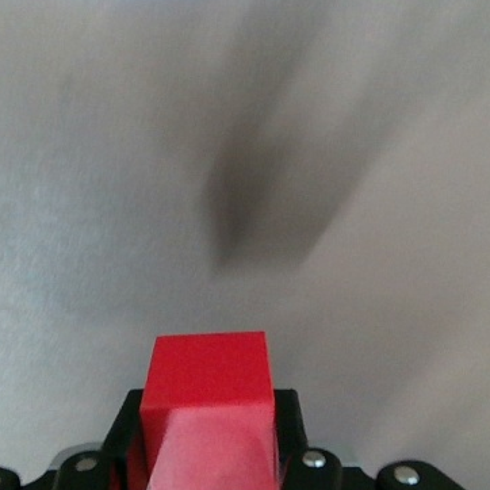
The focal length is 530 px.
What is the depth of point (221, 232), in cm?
20.1
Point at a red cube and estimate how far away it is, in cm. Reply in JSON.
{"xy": [209, 389], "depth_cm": 14.1}
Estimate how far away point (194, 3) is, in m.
0.163
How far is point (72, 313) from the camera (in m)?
0.211
